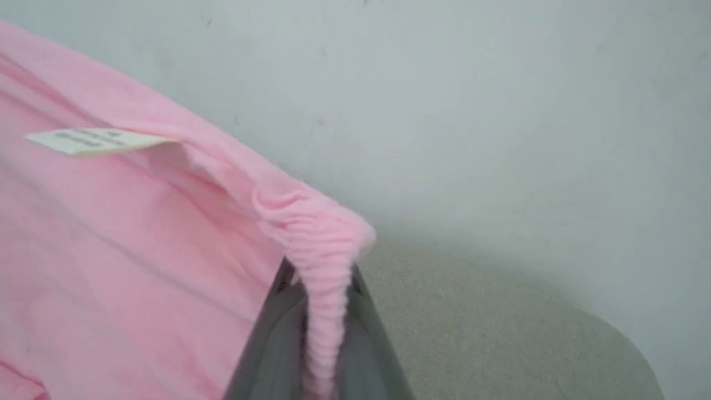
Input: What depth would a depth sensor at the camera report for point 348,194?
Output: It's roughly 51.0 cm from the lens.
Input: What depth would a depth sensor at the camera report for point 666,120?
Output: It's roughly 31.7 cm from the lens.
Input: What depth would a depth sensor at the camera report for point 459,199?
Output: It's roughly 45.6 cm from the lens.
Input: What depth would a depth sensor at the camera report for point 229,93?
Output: It's roughly 43.5 cm from the lens.
